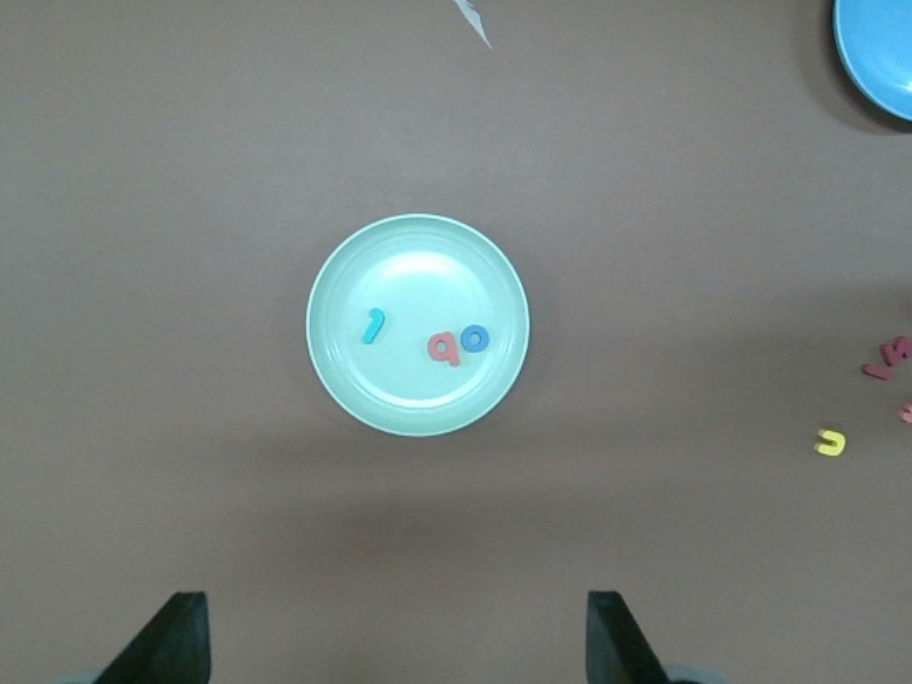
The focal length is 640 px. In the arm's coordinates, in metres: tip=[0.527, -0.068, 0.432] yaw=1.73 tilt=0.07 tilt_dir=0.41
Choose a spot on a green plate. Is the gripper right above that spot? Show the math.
Green plate: at (414, 272)
Where the gripper would land: (421, 357)
Error right in the picture ≈ -0.004 m
Error up in the picture ≈ 0.078 m
Picture right, in the arm's axes = (cos(yaw), sin(yaw)) = (cos(1.73), sin(1.73)) = (-0.159, 0.987)
Picture up, in the arm's axes = (-sin(yaw), cos(yaw)) = (-0.987, -0.159)
Move = error right × picture right + error up × picture up = -0.004 × (-0.159, 0.987) + 0.078 × (-0.987, -0.159) = (-0.076, -0.016) m
Target = tip + move = (0.527, -0.068) + (-0.076, -0.016) = (0.451, -0.084) m
Length of the move = √((-0.076)² + (-0.016)²) = 0.078 m
Lined up (within 0.02 m)? 0.078 ≥ 0.02, so no
